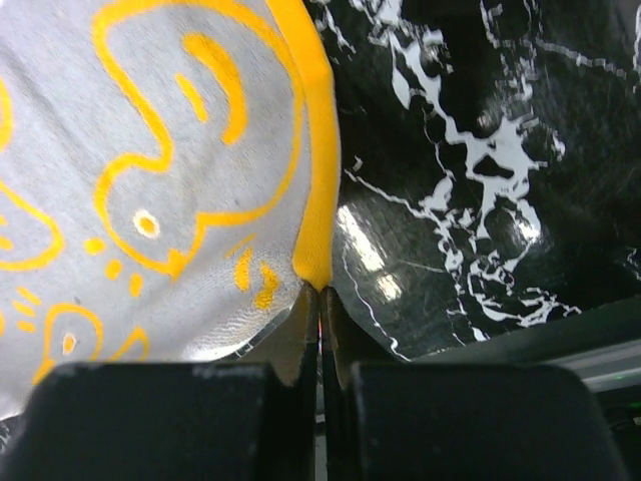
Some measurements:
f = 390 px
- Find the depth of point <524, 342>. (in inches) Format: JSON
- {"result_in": 8.4}
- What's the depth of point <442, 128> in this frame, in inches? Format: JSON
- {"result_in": 6.9}
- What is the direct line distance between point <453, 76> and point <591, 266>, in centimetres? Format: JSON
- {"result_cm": 11.1}
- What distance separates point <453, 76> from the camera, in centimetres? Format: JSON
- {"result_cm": 16.5}
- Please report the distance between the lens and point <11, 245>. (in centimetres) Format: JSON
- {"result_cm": 27.2}
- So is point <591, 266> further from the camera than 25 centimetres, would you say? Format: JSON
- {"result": false}
